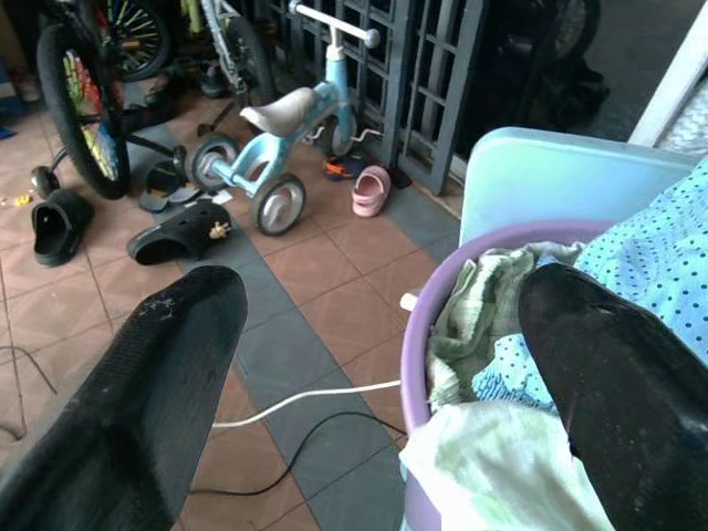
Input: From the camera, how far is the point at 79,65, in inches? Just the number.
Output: 45.0
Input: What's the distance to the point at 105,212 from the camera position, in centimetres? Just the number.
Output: 125.0
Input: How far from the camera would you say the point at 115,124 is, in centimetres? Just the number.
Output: 119.9
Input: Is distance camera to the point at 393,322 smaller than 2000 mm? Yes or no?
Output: yes
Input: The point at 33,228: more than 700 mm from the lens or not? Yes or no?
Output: yes
